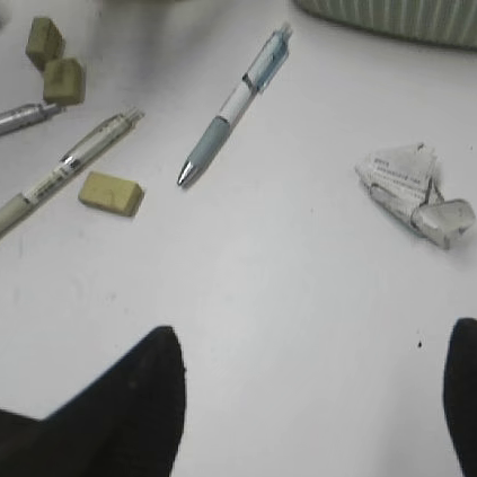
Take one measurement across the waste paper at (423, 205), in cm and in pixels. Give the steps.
Physical size ≈ 7.3 cm
Opposite edges: (385, 150), (450, 244)
Size in pixels = √((450 − 385)² + (244 − 150)²) = 114 px
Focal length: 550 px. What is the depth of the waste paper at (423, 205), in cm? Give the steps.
Distance from the camera = focal length × physical size / size in pixels = 550 × 7.3 / 114 = 35.2 cm
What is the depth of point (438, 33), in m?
0.378
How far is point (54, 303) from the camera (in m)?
0.332
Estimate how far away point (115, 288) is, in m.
0.334
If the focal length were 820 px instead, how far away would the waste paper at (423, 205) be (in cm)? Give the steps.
Distance from the camera = focal length × physical size / size in pixels = 820 × 7.3 / 114 = 52.5 cm
